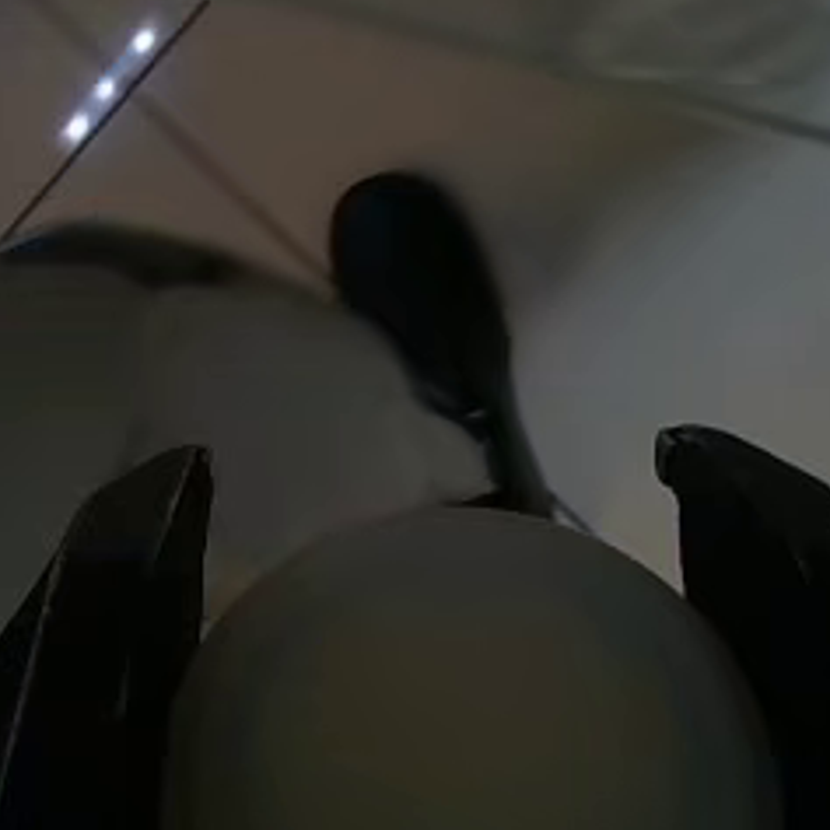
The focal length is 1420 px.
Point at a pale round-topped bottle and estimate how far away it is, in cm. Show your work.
Location: (474, 793)
Endpoints: (166, 800), (779, 800)
Apparent size = 779 - 166 = 613 px
True size ~ 3.4 cm
Depth = focal length * true size / apparent size = 1420 * 3.4 / 613 = 7.9 cm
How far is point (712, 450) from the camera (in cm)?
9.9
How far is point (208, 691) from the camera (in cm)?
8.3
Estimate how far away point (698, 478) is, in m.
0.097
